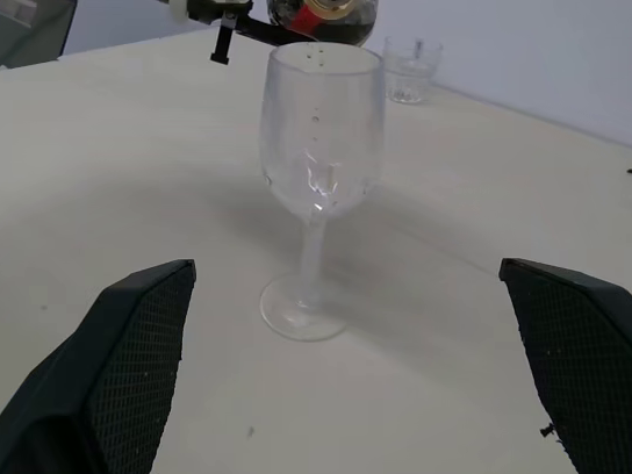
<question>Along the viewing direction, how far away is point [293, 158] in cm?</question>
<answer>23.7 centimeters.</answer>
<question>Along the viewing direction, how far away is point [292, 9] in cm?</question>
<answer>27.1 centimeters.</answer>
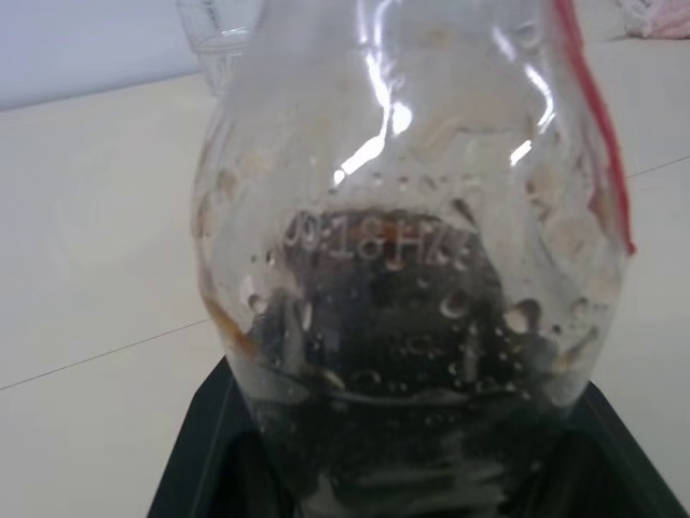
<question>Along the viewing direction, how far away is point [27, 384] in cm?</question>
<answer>17.1 centimeters.</answer>
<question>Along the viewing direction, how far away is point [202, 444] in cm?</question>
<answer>6.2 centimeters.</answer>
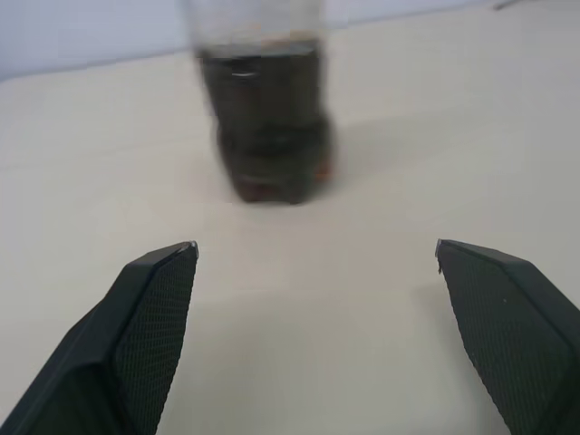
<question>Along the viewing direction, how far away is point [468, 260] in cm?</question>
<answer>8.7 centimeters.</answer>
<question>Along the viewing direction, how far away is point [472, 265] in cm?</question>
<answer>8.5 centimeters.</answer>
